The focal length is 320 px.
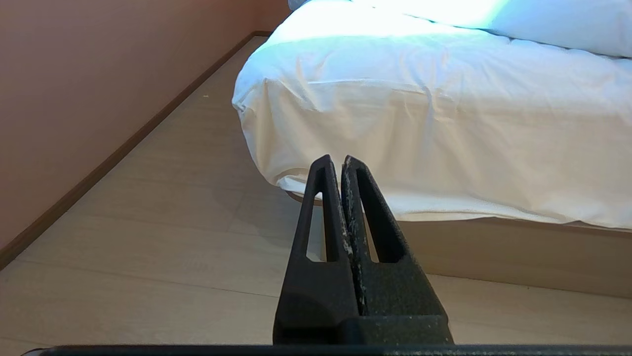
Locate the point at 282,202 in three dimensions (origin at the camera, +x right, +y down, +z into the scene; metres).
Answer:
(-0.119, 0.080, 1.107)

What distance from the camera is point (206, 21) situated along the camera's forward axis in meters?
1.865

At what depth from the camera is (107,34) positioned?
1.169 metres

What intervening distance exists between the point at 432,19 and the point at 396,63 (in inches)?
12.63

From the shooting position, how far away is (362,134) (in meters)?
0.594

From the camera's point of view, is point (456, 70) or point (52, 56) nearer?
point (456, 70)

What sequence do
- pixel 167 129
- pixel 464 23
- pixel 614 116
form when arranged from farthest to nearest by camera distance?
pixel 167 129, pixel 464 23, pixel 614 116

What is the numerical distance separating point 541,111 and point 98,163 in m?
1.364

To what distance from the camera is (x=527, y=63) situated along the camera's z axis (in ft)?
1.855

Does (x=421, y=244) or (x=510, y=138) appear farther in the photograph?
(x=421, y=244)

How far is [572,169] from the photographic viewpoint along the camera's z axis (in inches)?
21.92

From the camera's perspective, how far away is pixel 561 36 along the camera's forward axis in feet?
2.042

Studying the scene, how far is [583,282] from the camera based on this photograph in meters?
0.804

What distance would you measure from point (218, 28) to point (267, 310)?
1865mm

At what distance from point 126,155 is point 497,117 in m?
1.350

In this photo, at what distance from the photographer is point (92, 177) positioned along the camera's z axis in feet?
3.818

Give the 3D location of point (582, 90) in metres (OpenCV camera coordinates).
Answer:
(0.433, -0.144, 0.516)

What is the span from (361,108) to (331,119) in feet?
0.191

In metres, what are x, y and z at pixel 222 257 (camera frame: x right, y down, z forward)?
(-0.273, 0.228, 0.929)

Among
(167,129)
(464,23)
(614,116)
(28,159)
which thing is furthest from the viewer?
(167,129)

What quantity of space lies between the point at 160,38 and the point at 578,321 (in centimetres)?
183.7

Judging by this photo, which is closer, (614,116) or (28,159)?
(614,116)

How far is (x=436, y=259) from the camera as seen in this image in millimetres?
836
